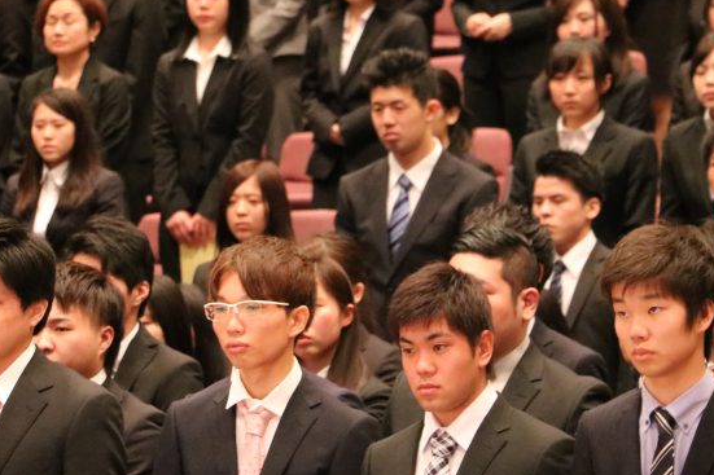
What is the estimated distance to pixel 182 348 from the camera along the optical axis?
10239mm

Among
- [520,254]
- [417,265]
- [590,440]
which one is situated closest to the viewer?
[590,440]

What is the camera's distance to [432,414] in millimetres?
7635

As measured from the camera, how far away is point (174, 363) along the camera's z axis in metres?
9.40

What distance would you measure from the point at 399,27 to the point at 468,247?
4612mm

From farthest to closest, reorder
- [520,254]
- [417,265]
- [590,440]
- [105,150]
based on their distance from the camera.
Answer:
[105,150]
[417,265]
[520,254]
[590,440]

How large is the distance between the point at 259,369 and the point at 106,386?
93 centimetres

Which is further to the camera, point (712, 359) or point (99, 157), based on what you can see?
point (99, 157)

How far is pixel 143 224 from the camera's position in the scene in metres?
13.5

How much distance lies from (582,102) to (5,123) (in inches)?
93.8

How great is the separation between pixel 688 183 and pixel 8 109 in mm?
2830

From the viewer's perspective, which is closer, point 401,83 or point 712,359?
point 712,359

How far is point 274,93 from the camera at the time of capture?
13.7 meters

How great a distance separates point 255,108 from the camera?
43.7 feet

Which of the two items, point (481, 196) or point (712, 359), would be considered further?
point (481, 196)

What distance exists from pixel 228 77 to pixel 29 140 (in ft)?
2.80

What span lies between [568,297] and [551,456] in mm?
3292

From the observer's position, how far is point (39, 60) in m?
14.7

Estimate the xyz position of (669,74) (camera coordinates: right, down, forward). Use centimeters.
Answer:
(113, -59, 1448)

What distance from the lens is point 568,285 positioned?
35.2 feet

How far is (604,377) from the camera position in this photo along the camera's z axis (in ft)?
30.9

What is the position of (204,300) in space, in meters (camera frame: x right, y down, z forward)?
(-0.41, 0.17, 10.60)

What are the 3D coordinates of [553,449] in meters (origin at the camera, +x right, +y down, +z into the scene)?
(0.37, 0.40, 7.43)
